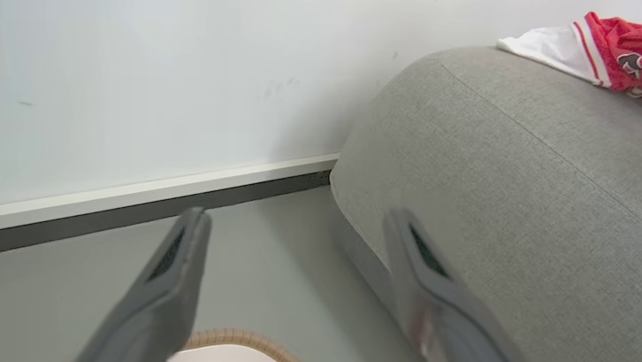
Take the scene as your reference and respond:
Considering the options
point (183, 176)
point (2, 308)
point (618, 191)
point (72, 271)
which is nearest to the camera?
point (618, 191)

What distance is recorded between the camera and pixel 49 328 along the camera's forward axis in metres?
0.432

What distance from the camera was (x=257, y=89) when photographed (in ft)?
1.793

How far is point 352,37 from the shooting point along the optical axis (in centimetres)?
58.3

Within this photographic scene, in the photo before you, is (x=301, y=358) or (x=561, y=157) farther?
(x=301, y=358)

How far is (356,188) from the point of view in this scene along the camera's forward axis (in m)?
0.555

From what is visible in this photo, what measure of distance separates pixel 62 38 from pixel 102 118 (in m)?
0.097

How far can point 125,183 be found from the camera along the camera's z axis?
0.522 m

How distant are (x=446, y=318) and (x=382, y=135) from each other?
0.448m

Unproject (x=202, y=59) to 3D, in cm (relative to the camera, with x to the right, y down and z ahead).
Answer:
(-13.1, -13.4, 47.0)

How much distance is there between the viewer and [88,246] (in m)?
0.520

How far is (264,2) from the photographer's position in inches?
18.48

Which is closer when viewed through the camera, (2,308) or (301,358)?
(2,308)

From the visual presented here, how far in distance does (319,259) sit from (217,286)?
169 mm

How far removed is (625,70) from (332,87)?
0.339m

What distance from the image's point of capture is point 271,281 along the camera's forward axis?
23.23 inches

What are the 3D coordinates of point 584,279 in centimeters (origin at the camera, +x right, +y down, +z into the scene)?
(21.7, 8.1, 37.1)
